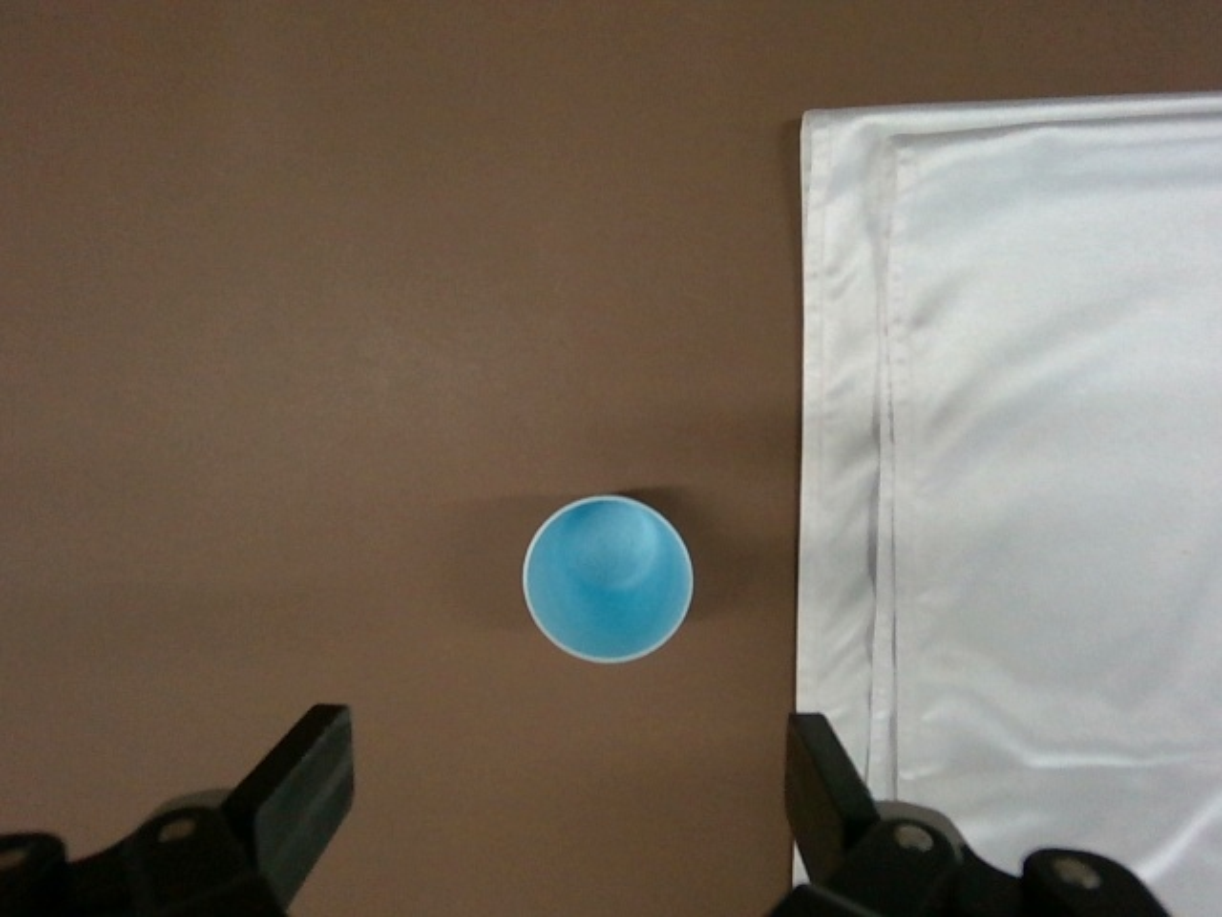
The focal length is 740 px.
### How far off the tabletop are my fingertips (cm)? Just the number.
25.2

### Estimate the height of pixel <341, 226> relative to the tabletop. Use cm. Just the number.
0.0

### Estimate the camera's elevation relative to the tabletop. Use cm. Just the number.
41.1

